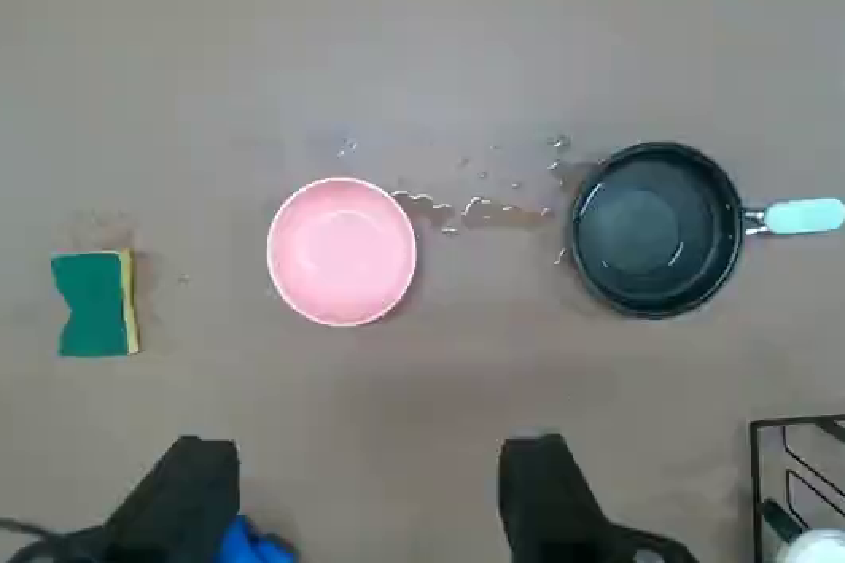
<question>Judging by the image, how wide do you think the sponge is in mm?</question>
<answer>about 64 millimetres</answer>
